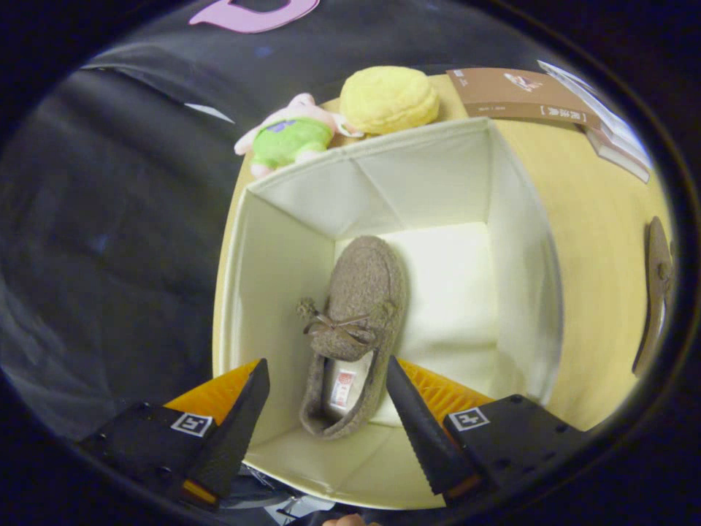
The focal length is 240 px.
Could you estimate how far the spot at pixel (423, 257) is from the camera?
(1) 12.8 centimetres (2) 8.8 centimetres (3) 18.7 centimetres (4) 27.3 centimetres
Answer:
(4)
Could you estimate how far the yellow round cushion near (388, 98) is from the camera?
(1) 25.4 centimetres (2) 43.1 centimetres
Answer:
(1)
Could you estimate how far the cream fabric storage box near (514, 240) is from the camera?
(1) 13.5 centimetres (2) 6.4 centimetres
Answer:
(1)
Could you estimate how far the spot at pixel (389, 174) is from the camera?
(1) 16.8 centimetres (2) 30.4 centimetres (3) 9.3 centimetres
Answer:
(1)
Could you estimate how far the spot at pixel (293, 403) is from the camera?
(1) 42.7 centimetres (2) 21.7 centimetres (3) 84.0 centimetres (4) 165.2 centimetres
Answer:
(2)
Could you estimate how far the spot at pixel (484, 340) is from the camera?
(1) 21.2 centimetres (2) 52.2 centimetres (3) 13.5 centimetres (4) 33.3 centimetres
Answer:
(1)
